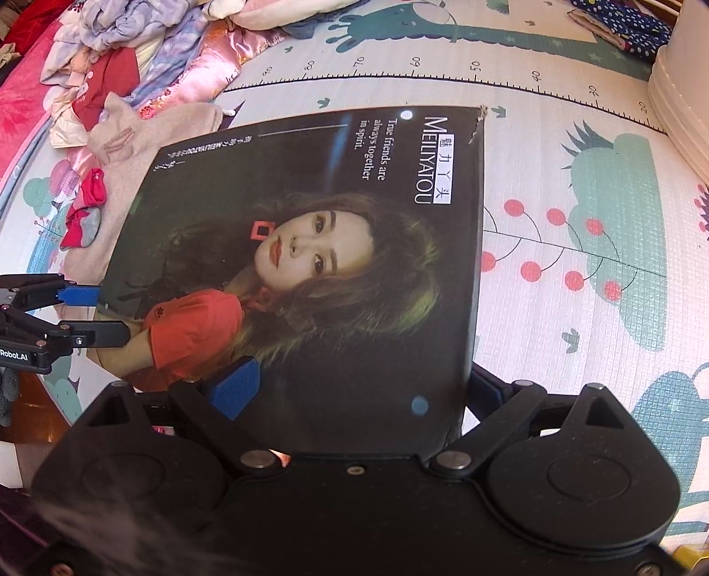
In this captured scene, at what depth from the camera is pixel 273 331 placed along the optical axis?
143 mm

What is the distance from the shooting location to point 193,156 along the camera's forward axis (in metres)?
0.202

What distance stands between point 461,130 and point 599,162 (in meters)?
0.335

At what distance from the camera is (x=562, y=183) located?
1.096 ft

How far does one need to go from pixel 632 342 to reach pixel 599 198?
0.178m

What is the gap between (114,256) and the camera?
0.201m

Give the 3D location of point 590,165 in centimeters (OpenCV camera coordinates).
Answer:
(30.5, -15.6, 32.8)

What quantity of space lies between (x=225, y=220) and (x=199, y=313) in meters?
0.054

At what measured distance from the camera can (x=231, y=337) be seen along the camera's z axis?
0.150m

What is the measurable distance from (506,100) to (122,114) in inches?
27.39

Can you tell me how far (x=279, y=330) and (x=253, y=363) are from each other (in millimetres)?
22

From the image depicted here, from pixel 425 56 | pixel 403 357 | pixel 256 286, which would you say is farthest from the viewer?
pixel 425 56

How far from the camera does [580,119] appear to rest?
1.145 feet

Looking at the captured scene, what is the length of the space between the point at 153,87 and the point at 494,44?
2.361ft

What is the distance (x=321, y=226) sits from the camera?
15.0 centimetres

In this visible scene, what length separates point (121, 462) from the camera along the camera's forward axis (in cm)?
4.4

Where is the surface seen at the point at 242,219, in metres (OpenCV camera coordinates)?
(-0.061, -0.036, 0.170)

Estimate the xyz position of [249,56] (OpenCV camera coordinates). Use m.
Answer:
(-0.241, -0.520, 0.589)

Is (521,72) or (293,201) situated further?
(521,72)

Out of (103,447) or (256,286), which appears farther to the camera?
(256,286)

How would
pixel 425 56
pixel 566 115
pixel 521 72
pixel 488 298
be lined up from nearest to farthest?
1. pixel 488 298
2. pixel 566 115
3. pixel 521 72
4. pixel 425 56

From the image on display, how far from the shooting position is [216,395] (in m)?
0.093
